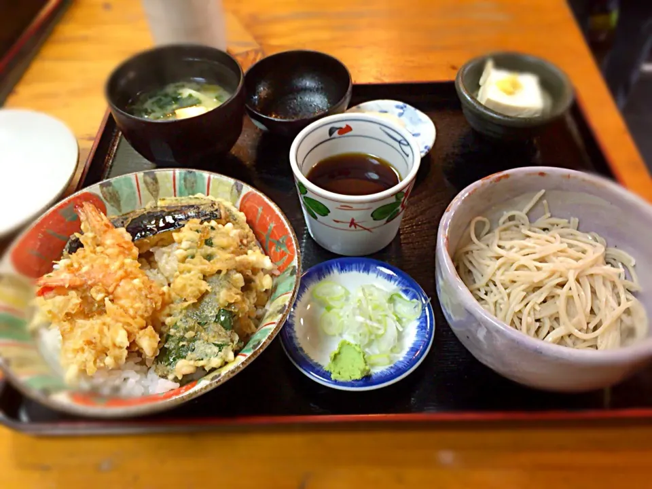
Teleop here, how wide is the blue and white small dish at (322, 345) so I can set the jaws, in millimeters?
Roughly 98 mm.
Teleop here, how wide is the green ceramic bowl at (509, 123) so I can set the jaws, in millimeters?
Roughly 88 mm.
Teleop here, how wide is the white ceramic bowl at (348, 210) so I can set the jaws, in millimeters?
Roughly 83 mm.
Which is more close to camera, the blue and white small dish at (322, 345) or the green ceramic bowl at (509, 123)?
The blue and white small dish.
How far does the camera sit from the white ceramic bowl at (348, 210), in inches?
Roughly 15.8 in.
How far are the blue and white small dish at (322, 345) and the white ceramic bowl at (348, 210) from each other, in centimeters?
Roughly 8.8 cm.
